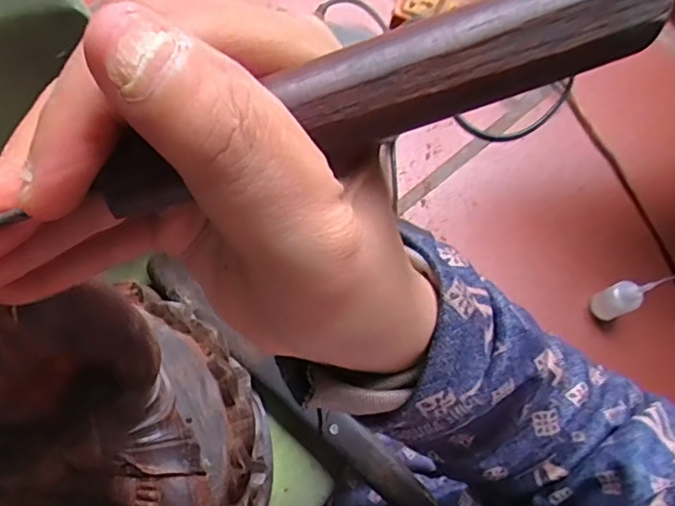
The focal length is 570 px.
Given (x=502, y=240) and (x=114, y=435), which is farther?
(x=502, y=240)

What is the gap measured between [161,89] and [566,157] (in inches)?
30.54

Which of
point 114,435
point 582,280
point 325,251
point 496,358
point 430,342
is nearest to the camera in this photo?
point 325,251

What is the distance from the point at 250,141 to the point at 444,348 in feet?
0.324

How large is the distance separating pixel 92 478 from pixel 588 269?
0.659m

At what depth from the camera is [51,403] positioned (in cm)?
22.7

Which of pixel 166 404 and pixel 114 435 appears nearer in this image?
pixel 114 435

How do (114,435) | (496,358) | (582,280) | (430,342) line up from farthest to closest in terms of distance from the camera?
(582,280) → (114,435) → (496,358) → (430,342)

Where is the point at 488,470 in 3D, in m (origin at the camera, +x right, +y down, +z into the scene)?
(0.066, 0.098, 0.259)

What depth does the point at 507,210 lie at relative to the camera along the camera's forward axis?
78.0 centimetres

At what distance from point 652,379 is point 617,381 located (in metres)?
0.558

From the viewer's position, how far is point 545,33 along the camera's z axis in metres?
0.125

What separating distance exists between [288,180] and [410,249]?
8.9cm

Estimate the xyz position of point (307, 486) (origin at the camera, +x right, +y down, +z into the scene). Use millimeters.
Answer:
(-22, 174, 409)

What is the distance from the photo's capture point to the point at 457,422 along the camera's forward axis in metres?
0.213

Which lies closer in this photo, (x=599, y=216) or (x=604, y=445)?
(x=604, y=445)

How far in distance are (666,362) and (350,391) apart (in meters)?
0.708

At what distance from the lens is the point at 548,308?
76.7 cm

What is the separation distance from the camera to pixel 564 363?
10.33 inches

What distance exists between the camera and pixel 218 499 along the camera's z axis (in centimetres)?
29.4

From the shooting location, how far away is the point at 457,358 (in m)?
0.174

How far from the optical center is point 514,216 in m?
0.780

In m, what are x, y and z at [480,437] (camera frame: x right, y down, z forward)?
(0.060, 0.080, 0.247)
